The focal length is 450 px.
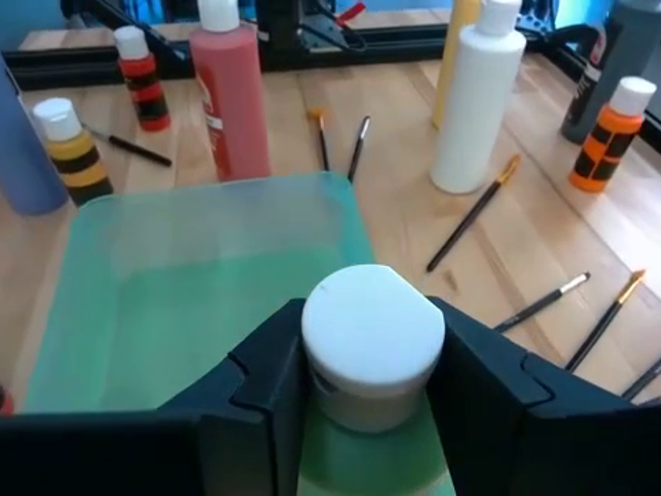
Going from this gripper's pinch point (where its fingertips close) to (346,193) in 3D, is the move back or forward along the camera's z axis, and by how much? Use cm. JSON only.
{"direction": "forward", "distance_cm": 20.5}

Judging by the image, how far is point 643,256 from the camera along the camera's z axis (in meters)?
0.36

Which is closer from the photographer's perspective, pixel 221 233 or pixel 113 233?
pixel 113 233

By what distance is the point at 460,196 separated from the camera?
0.41 m

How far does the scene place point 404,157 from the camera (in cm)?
45.0

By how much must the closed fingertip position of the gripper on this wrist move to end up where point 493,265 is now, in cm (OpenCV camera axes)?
(11.8, -0.4, 24.4)

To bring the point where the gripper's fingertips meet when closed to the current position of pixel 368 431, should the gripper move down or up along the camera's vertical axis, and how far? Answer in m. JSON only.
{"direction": "down", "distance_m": 0.020}

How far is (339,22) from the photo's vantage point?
1.904 feet

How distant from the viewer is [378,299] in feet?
0.30

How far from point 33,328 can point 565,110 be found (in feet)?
1.86

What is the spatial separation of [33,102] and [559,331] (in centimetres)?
59.8

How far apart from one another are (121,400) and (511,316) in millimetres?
266

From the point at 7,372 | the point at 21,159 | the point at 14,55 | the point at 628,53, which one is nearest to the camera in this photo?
the point at 7,372

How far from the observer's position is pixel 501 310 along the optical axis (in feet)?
1.06

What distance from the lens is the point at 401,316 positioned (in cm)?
8.8

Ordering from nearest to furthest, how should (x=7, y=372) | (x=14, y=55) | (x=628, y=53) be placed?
(x=7, y=372)
(x=628, y=53)
(x=14, y=55)

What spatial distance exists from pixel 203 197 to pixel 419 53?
1.388 feet

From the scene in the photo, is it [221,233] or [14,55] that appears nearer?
[221,233]

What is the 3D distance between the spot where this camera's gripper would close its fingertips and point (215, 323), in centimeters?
22.6

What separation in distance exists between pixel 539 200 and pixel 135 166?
15.16 inches

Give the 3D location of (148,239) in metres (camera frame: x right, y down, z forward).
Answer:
(-0.131, -0.007, 0.320)

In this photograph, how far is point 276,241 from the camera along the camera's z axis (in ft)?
1.13

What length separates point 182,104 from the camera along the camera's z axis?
1.705 ft

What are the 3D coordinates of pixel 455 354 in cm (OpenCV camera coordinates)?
(2.3, 2.0, 8.3)

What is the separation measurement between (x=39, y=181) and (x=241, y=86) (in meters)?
0.19

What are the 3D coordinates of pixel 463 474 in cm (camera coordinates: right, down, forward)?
(2.4, 4.1, 8.2)
